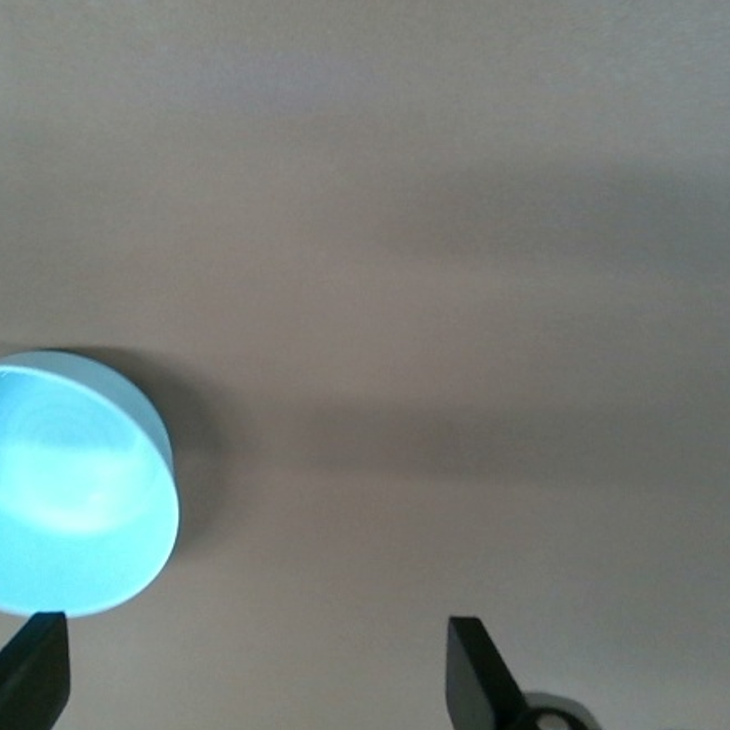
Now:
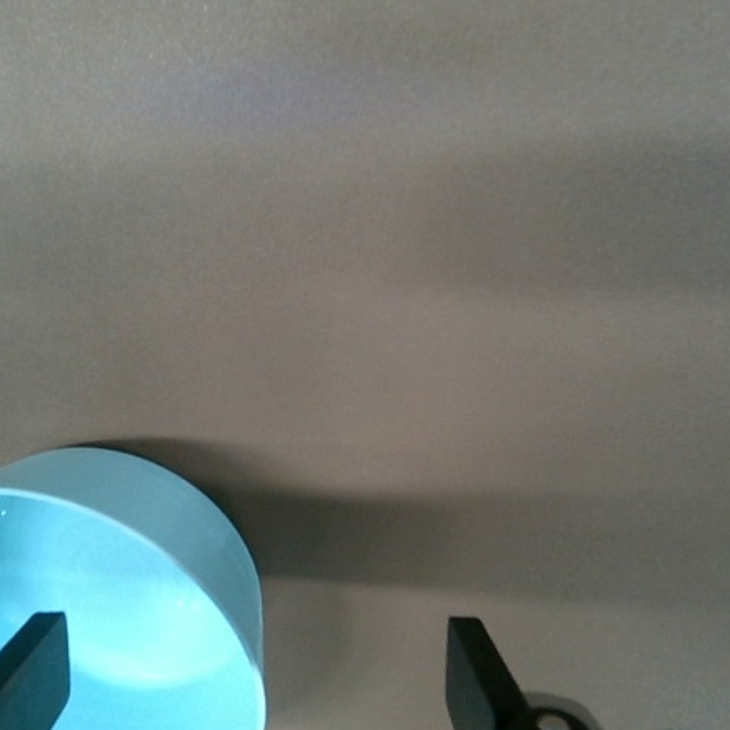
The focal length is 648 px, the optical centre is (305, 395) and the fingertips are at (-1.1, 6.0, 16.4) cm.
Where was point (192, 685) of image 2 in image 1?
[113, 533]
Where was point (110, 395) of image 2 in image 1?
[76, 313]
